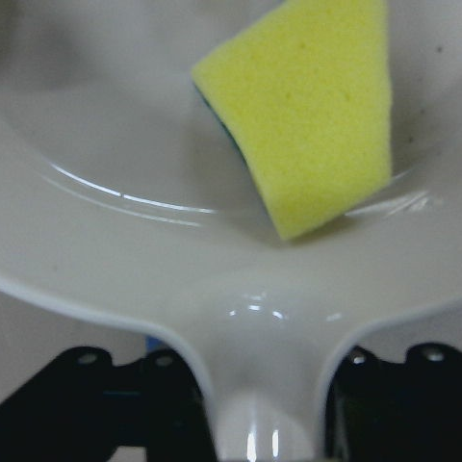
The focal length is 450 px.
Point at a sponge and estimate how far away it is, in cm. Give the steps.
Position in the image: (312, 110)
Edges: (239, 149), (388, 66)
Span in pixels = √((388 - 239)² + (149 - 66)²) = 171 px
Actual span ≈ 5.2 cm
Depth = focal length · actual span / span in pixels = 450 · 5.2 / 171 = 13.7 cm
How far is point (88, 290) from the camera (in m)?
0.14
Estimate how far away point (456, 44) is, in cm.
16.0
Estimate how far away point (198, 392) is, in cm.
9.7
